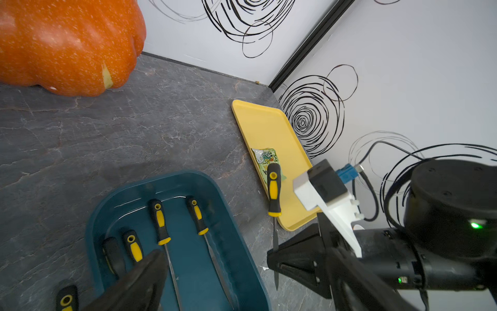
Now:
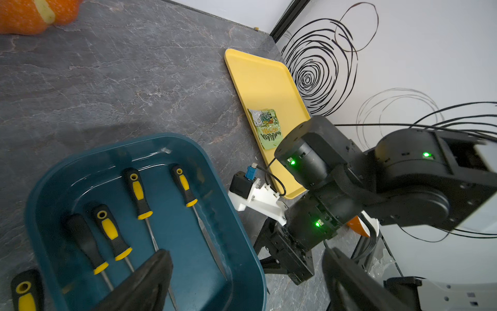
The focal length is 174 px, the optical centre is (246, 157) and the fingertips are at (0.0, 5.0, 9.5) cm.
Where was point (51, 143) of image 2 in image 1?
[95, 177]
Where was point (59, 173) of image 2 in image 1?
[109, 201]
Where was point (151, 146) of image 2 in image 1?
[173, 180]
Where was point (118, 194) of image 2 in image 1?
[144, 221]
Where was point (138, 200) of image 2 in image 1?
[160, 227]
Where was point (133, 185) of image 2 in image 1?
[157, 214]
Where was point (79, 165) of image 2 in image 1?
[121, 196]
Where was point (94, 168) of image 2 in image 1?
[127, 199]
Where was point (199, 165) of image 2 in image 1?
[210, 197]
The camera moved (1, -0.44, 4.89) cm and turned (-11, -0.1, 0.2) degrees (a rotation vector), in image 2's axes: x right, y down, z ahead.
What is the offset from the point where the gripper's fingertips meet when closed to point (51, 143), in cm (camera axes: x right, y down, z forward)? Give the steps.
In image 1: (95, 177)
Lens distortion: small
Corrected for the turn = (95, 177) rotated by (11, 0.1, -0.2) degrees = (96, 144)
Parallax in x = 96 - 51 = 45 px
Pixels from centre = 96 - 246 = -150 px
Depth = (focal length * move right - pixels from centre * move ahead) / parallax = (174 * 1 - (-150) * 4.89) / 45 = (174 - (-733.5)) / 45 = 907.5 / 45 = 20.2 cm
Right of the camera ≈ -22.8 cm
Down from the camera ≈ -1.6 cm
Offset = (right, down, depth) - fingertips = (-22.8, -1.6, 20.2) - (0.0, 5.0, 9.5) = (-22.8, -6.6, 10.7) cm
Between the fingers? no
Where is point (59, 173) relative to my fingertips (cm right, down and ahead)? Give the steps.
In image 1: (109, 201)
Lens distortion: small
Corrected for the turn = (109, 201) rotated by (11, 0.1, -0.2) degrees = (114, 167)
Parallax in x = 114 - 59 = 55 px
Pixels from centre = 114 - 246 = -132 px
Depth = (focal length * move right - pixels from centre * move ahead) / parallax = (174 * 1 - (-132) * 4.89) / 55 = (174 - (-645.48)) / 55 = 819.48 / 55 = 14.9 cm
Right of the camera = (x - centre x) * depth / focal length = (59 - 246) * 14.9 / 174 = -16.0 cm
Down from the camera = (y - centre y) * depth / focal length = (173 - 157) * 14.9 / 174 = 1.4 cm
Offset = (right, down, depth) - fingertips = (-16.0, 1.4, 14.9) - (0.0, 5.0, 9.5) = (-16.0, -3.6, 5.4) cm
Between the fingers? no
